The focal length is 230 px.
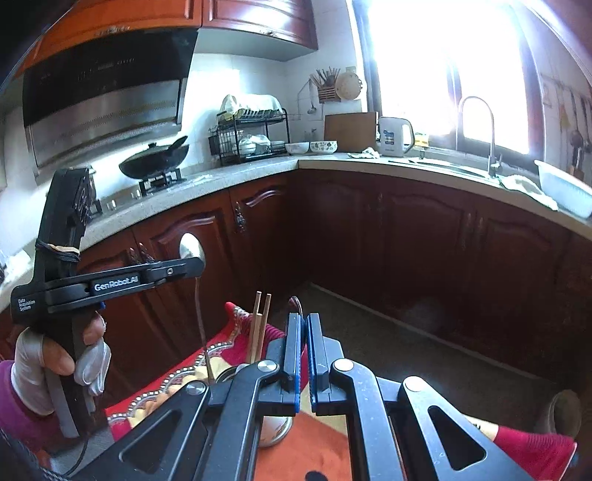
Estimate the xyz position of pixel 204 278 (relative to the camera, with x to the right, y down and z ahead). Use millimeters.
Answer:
(-375, 63, 863)

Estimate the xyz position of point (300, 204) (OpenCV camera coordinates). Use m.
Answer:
(0.010, -0.299, 1.153)

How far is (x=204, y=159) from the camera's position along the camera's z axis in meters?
1.20

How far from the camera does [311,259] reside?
1.29 meters

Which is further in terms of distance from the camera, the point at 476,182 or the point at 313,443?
the point at 476,182

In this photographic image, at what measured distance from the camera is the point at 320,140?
1463 mm

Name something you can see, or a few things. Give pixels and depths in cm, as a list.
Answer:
- metal spoon (190, 246): 20.4 cm

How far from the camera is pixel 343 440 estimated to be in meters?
0.27

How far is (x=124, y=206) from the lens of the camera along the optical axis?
608 millimetres

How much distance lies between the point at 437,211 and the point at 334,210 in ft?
1.56

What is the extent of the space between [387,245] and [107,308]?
1116 mm

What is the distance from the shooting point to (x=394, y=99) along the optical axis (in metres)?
1.09

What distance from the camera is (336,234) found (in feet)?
3.57

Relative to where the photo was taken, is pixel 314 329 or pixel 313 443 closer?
pixel 314 329

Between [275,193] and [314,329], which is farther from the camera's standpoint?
[275,193]

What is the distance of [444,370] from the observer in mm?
795

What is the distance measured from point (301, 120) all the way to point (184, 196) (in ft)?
4.08

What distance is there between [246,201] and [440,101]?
1.26 m
